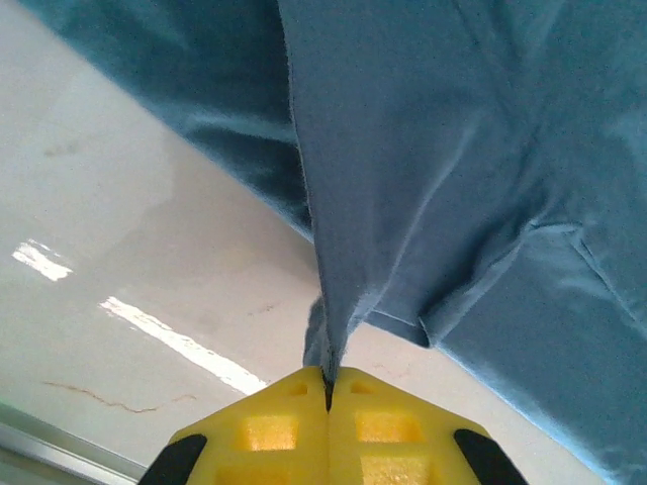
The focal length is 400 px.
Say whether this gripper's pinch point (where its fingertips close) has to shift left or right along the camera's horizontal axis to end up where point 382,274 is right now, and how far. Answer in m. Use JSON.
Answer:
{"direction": "right", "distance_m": 0.025}

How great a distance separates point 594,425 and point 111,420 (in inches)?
11.41

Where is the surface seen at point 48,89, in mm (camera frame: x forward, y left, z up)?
(146, 103, 57)

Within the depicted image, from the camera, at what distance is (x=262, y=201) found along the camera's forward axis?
17.6 cm

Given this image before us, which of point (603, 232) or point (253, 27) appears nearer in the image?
point (253, 27)

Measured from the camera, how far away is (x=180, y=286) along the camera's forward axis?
175 mm

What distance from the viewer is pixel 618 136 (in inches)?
8.21

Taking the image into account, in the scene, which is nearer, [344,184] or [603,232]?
[344,184]

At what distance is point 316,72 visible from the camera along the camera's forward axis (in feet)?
0.520

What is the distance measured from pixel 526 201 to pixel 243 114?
0.145 metres

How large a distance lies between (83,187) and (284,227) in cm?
8.3

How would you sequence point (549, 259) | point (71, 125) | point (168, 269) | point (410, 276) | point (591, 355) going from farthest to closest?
point (591, 355) → point (549, 259) → point (410, 276) → point (168, 269) → point (71, 125)

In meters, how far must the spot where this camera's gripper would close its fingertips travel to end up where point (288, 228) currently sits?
0.099

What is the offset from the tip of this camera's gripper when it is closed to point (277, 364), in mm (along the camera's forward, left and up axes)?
(102, 24, -25)

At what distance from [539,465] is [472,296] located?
0.508 feet

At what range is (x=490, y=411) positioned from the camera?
241 millimetres

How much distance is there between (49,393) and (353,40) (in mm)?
197

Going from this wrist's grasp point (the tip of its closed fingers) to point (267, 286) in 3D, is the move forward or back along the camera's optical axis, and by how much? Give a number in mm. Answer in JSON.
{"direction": "forward", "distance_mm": 92}

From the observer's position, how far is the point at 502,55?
7.19 inches

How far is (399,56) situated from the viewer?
0.555 ft

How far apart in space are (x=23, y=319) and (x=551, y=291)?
262 mm

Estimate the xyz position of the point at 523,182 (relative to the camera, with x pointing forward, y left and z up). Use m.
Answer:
(0.200, -0.101, 0.030)

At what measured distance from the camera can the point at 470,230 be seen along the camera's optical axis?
0.656 ft

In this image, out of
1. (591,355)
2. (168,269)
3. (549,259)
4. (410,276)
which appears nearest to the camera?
(168,269)

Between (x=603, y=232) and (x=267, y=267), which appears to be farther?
(x=603, y=232)

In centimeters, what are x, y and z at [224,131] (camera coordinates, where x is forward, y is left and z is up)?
(16.3, 4.1, 4.5)

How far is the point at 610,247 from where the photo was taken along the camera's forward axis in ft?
0.729
